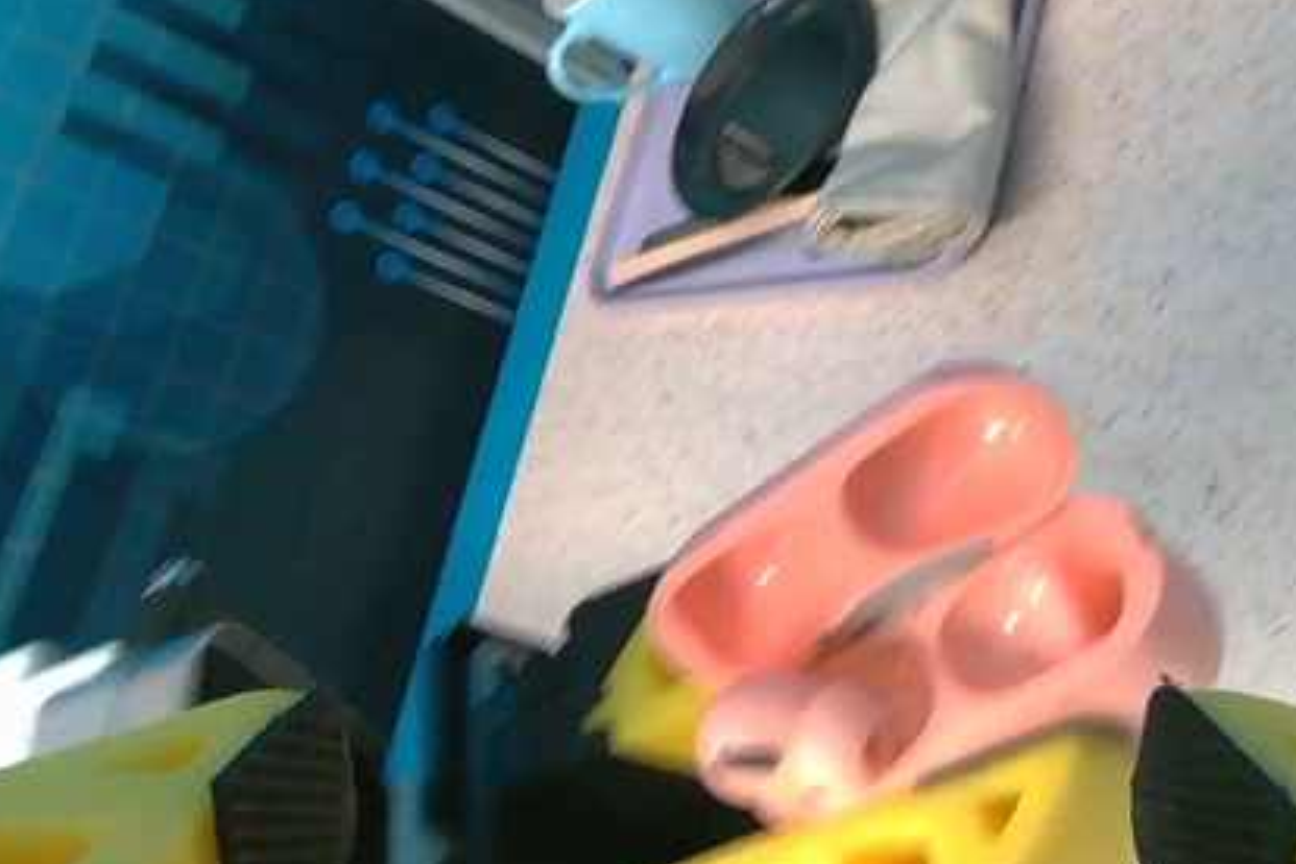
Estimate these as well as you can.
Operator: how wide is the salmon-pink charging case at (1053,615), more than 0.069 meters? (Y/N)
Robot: N.
